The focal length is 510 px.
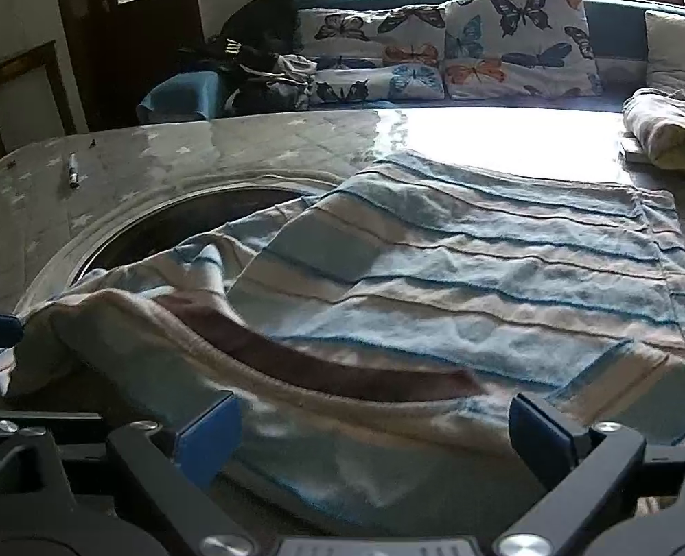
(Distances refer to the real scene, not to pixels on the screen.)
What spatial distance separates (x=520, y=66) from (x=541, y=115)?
129.7 cm

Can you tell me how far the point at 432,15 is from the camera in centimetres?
169.8

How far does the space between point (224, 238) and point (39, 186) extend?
39.4 cm

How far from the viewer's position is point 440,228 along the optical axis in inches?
14.42

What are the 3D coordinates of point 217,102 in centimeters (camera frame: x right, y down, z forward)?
(-41.2, -56.8, 156.3)

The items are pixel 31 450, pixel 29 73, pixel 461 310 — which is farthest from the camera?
pixel 29 73

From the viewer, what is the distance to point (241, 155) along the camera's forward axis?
55.4 centimetres

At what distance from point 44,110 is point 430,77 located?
7.298 ft

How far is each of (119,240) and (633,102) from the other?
578 millimetres

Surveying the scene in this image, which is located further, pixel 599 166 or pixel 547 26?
pixel 547 26

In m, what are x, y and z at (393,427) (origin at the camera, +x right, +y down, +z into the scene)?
(0.020, 0.060, 0.198)

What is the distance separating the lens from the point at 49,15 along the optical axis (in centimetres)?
216.9

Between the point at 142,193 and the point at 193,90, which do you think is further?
the point at 193,90

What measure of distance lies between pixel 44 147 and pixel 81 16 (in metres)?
2.174

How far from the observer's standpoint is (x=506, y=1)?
1610mm

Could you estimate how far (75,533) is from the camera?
55mm

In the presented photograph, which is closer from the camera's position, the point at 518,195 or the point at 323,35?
the point at 518,195

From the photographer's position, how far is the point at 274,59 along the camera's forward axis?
5.303ft

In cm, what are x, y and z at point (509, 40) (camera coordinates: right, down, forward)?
(59.9, -86.9, 165.4)

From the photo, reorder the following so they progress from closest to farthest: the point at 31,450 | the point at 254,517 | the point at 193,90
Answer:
1. the point at 31,450
2. the point at 254,517
3. the point at 193,90

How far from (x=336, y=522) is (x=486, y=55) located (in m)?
1.838

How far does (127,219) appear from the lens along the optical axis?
46.9 centimetres

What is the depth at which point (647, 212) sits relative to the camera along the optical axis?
0.354 metres
